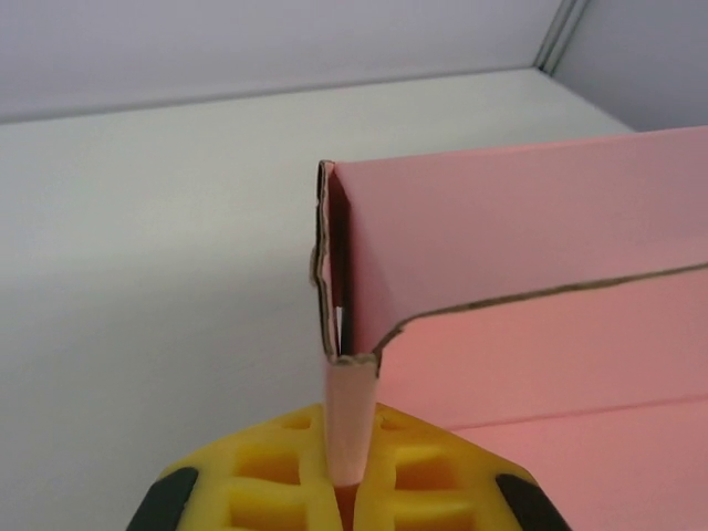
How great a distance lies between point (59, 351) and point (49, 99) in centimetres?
28.6

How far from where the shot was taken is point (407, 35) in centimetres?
55.3

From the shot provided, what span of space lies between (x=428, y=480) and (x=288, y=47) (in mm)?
510

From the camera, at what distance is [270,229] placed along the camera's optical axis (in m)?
0.340

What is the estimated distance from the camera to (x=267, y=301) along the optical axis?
0.293m

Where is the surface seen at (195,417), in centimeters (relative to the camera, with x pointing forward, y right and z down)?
(23.3, -8.4, 8.2)

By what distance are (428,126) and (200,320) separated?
346 millimetres

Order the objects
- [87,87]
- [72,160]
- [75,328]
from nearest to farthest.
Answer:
[75,328] < [72,160] < [87,87]

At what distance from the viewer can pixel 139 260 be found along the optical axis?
0.298 m

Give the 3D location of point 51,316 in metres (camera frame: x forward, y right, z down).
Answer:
(0.258, -0.179, 0.031)

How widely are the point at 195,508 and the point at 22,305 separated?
0.271 metres

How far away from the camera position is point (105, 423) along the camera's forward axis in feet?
0.731

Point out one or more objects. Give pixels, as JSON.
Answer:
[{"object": "paper box", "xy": [531, 266]}]

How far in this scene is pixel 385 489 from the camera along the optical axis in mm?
60

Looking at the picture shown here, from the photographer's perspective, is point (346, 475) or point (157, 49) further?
point (157, 49)

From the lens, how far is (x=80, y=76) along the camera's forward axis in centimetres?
40.7

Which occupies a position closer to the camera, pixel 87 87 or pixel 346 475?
pixel 346 475

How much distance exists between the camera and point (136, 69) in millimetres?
427
